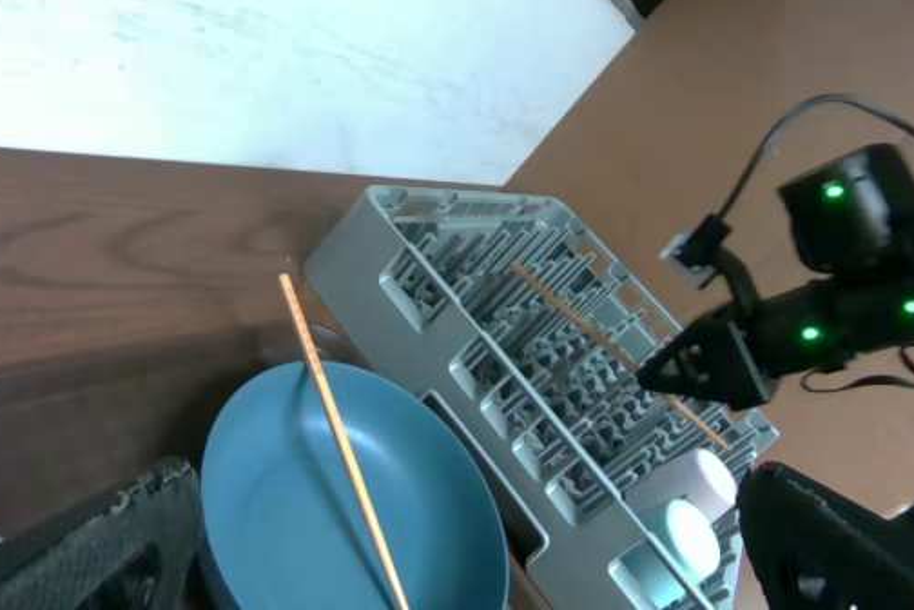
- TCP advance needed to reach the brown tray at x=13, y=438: 156 millimetres.
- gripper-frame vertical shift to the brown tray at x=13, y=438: Down: 126 millimetres.
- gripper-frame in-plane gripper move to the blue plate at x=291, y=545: Left: 104 millimetres and down: 213 millimetres.
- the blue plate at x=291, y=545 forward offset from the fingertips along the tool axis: 167 millimetres.
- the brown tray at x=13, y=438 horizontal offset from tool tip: Left: 228 millimetres.
